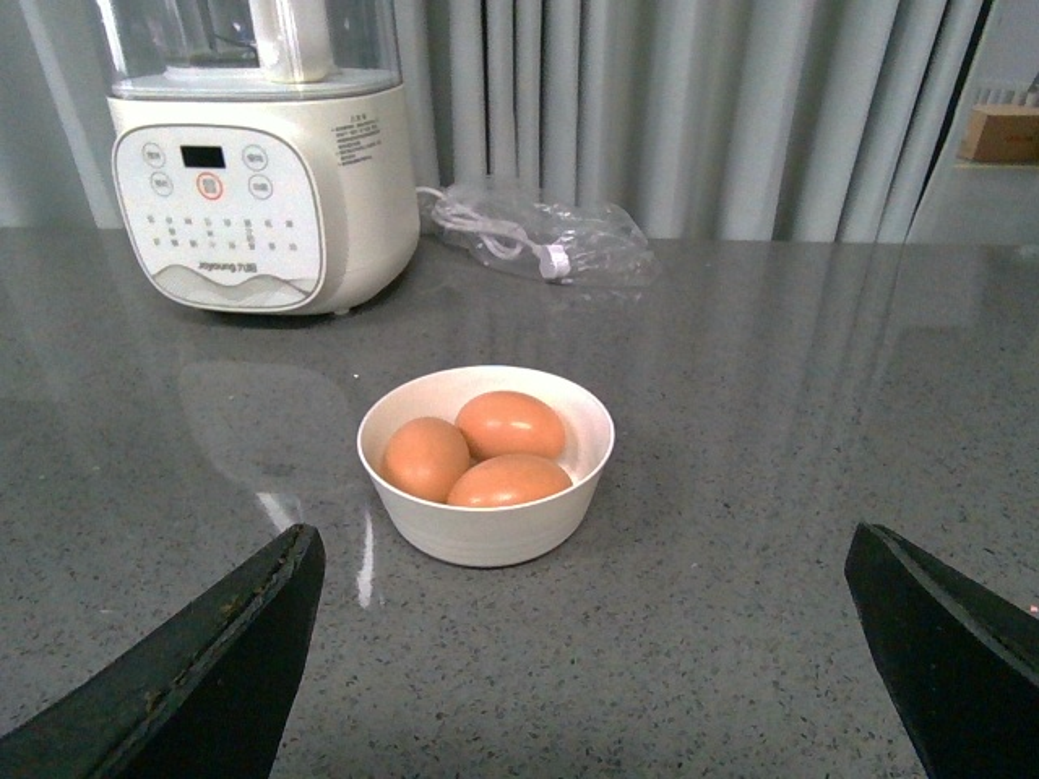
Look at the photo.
How long do you think the egg at [507, 479] is? Answer in mm. Answer in a sentence.

It measures roughly 49 mm.

How far from the camera would you say the round white bowl at [510, 534] is? Answer in mm. Tell me briefly.

270 mm.

